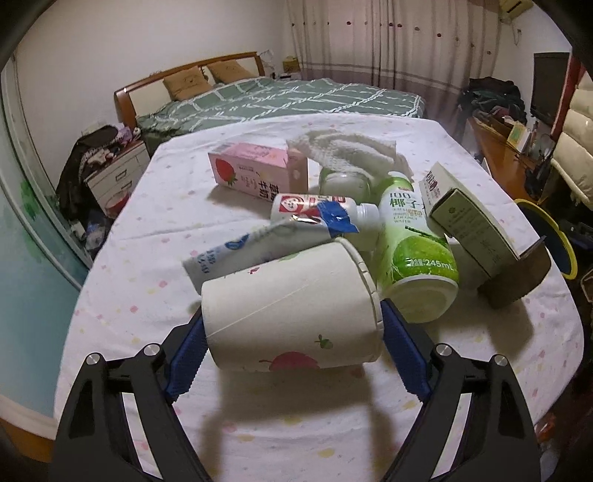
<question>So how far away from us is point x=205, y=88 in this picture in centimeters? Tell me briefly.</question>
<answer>Measured from the camera, point x=205, y=88 is 173.4 cm away.</answer>
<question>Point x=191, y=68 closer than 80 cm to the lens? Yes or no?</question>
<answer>No</answer>
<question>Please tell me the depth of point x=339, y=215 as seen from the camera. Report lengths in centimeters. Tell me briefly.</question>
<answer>By my estimate, point x=339, y=215 is 14.1 cm from the camera.</answer>
